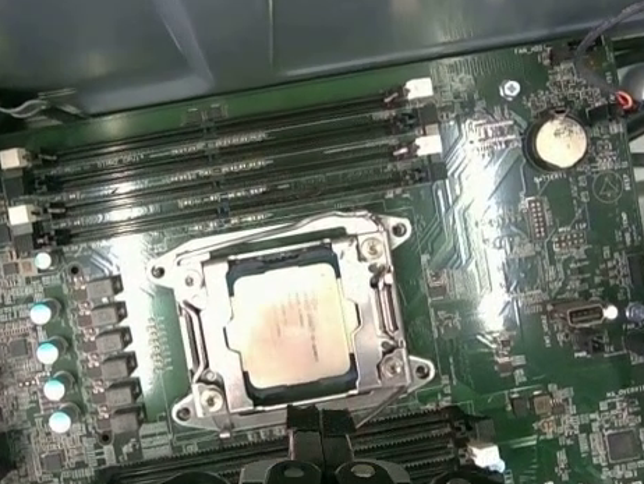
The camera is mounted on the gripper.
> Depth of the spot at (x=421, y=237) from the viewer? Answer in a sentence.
In camera coordinates, the spot at (x=421, y=237) has a depth of 22.0 centimetres.
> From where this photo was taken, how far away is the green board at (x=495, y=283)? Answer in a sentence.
The camera depth at the green board at (x=495, y=283) is 22.4 centimetres.
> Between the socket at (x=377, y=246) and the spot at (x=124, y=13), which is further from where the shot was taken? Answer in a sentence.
Of the spot at (x=124, y=13) and the socket at (x=377, y=246), the one farther from the camera is the socket at (x=377, y=246).
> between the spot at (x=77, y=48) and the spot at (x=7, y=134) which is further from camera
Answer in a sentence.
Comparing the spot at (x=7, y=134) and the spot at (x=77, y=48), the more distant object is the spot at (x=7, y=134).
